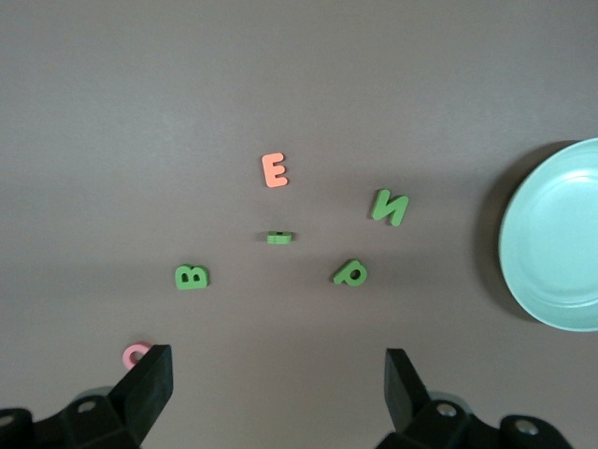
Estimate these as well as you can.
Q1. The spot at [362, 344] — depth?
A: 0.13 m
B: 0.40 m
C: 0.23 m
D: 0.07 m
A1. B: 0.40 m

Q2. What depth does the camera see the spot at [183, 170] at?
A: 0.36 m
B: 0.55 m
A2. A: 0.36 m

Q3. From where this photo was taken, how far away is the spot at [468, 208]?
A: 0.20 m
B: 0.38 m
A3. B: 0.38 m

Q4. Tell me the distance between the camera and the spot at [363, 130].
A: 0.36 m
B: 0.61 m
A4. A: 0.36 m

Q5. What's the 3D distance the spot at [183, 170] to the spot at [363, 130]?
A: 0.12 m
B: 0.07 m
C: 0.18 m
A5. C: 0.18 m

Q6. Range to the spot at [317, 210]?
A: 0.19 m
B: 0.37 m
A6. B: 0.37 m

